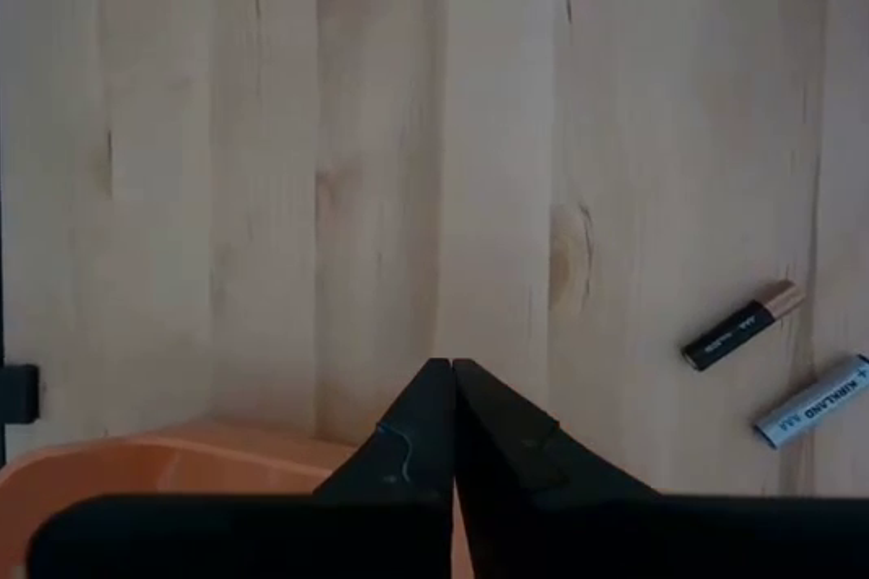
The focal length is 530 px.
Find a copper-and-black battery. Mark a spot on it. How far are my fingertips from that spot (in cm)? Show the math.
Where the fingertips would meet: pixel (447, 379), depth ≈ 10.9 cm
Copper-and-black battery: pixel (778, 300), depth ≈ 18.6 cm
Ahead = object depth − fingertip depth = 18.6 − 10.9 = 7.7 cm
Right of the fingertips ≈ 12.5 cm
Down from the fingertips ≈ -1.5 cm
Total distance = √(ahead² + right² + down²) = √(7.7² + 12.5² + (-1.5)²) = 14.8 cm
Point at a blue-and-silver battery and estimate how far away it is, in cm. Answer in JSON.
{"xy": [858, 374], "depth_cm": 17.8}
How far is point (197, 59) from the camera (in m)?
0.219
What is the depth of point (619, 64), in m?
0.193
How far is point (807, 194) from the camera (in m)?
0.184
